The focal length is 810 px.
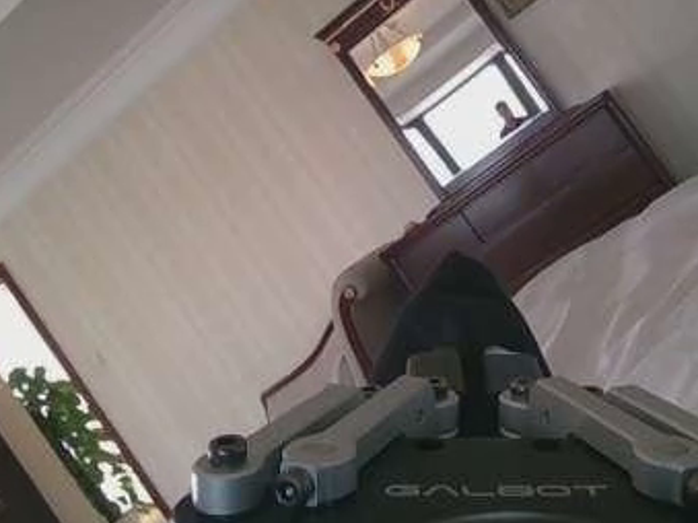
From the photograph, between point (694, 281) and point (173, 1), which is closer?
point (694, 281)

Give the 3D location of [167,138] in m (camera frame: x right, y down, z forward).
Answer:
(-0.885, -0.609, 4.039)

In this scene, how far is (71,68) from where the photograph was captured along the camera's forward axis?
12.501ft

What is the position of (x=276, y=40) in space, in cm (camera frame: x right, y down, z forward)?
(-33.3, -103.5, 373.7)

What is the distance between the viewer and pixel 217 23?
3.82 m

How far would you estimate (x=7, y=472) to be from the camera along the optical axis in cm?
474.2

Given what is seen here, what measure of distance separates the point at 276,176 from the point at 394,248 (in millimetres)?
858

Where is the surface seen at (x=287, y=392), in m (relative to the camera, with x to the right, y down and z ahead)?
(-0.281, 0.611, 3.936)

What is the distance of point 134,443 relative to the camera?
14.674ft

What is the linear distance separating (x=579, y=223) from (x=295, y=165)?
4.705 feet

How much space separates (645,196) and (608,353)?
2220 millimetres

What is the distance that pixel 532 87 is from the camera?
336.8 centimetres

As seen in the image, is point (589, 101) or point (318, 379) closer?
point (589, 101)

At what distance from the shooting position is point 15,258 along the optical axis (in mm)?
4496

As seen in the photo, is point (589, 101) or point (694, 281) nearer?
point (694, 281)

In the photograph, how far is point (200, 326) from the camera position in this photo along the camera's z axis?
165.27 inches

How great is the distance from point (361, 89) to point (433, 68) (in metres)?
0.35

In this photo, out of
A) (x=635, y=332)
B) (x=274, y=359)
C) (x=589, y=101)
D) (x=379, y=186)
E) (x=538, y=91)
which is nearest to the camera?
(x=635, y=332)

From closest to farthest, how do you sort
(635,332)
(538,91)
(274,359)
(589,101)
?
(635,332) → (589,101) → (538,91) → (274,359)

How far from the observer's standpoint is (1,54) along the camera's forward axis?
3366mm

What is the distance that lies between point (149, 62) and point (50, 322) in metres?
1.52

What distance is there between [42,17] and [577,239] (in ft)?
7.58

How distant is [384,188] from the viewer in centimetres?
371.9
